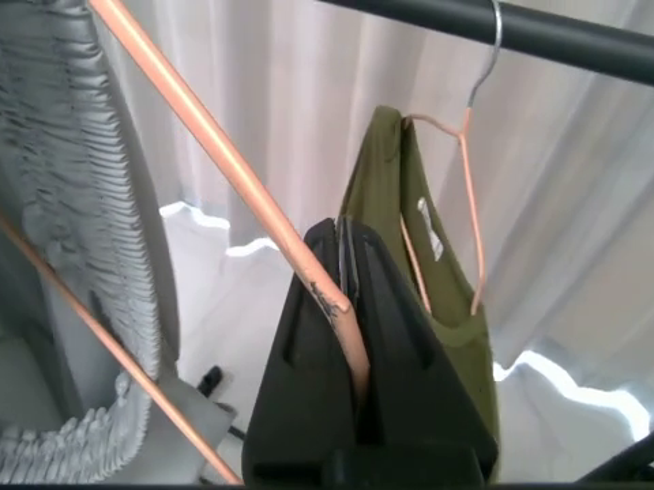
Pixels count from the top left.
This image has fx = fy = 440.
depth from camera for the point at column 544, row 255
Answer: The estimated depth of the point at column 544, row 255 from the camera is 1.1 metres.
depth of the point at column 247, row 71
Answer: The point at column 247, row 71 is at a depth of 1.2 metres.
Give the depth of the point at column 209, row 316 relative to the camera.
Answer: The depth of the point at column 209, row 316 is 1.4 metres.
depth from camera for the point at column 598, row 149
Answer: From the viewpoint of this photo, the point at column 598, row 149 is 0.9 metres away.
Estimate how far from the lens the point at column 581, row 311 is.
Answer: In camera coordinates, the point at column 581, row 311 has a depth of 1.2 metres.
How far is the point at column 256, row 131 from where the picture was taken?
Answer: The point at column 256, row 131 appears at a camera distance of 1.3 metres.
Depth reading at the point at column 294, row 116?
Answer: Relative to the camera, the point at column 294, row 116 sits at a depth of 1.2 metres.
